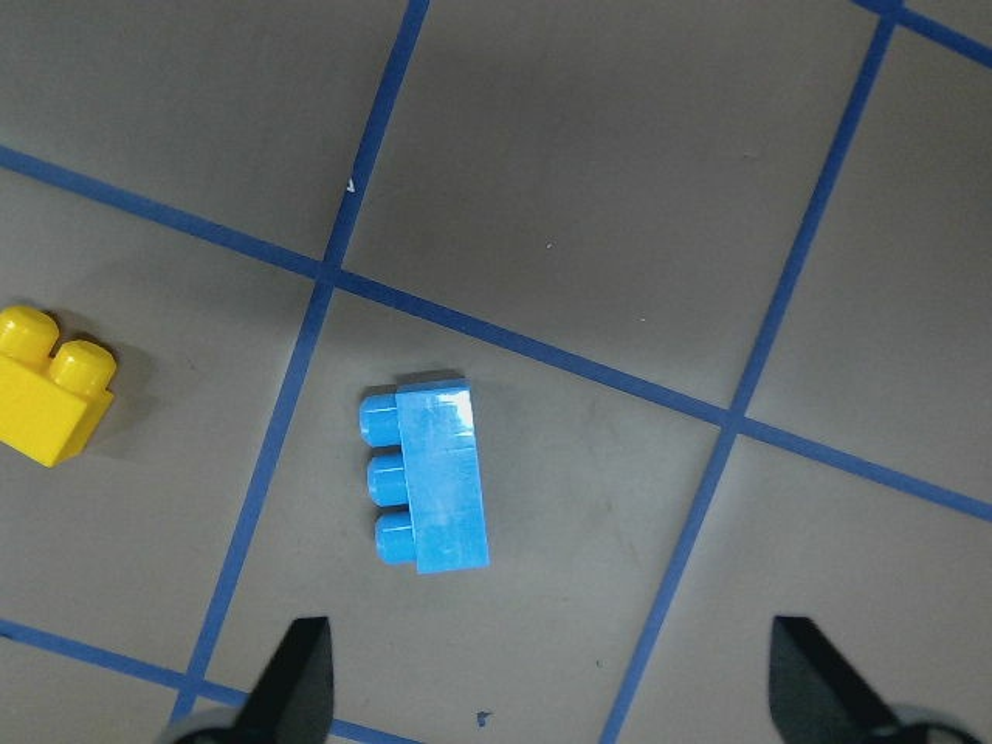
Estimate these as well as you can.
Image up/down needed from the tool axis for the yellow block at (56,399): up
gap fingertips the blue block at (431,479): 8.3 in
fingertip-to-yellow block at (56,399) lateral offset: 9.0 in left
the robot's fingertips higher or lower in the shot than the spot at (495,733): higher
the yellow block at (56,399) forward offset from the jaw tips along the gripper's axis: 7.4 in
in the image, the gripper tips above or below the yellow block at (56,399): below
